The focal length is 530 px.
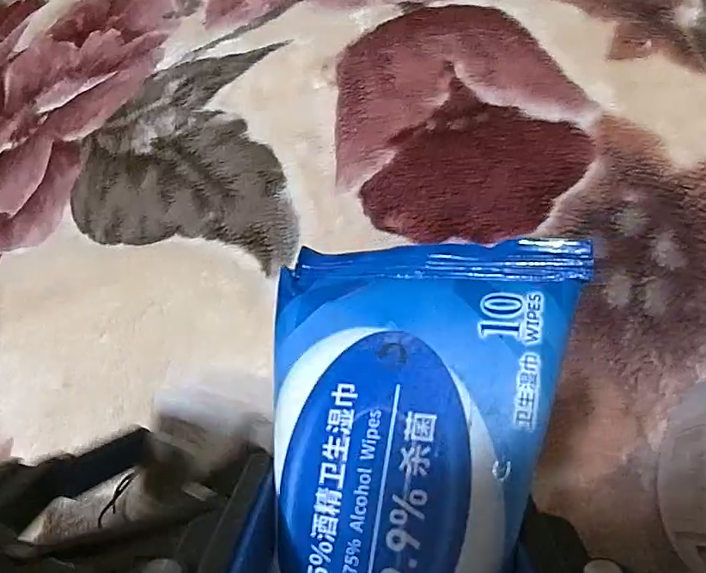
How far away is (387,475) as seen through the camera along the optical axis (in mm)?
93

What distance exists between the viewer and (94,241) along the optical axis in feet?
1.343

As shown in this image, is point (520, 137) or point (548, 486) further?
point (520, 137)

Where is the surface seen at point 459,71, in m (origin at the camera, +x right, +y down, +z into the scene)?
(0.073, -0.153, 0.349)

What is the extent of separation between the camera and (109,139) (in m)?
0.474

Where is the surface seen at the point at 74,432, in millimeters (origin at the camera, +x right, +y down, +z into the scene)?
(-177, 87, 293)

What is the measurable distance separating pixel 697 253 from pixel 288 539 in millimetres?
231

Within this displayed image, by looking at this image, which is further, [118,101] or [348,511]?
[118,101]

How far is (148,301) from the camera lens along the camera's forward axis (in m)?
0.316

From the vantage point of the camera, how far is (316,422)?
0.103 m

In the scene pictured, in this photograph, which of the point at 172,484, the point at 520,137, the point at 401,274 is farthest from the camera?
the point at 520,137

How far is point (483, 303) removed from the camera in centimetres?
10.1

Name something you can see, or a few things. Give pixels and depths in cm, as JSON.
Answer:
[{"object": "flower blanket", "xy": [211, 101], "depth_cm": 42.1}]

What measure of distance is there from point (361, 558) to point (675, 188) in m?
0.251

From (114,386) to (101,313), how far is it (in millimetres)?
53

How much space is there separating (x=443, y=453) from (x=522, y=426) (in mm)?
15

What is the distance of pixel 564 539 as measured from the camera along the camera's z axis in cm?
8.1

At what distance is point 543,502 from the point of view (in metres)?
0.193
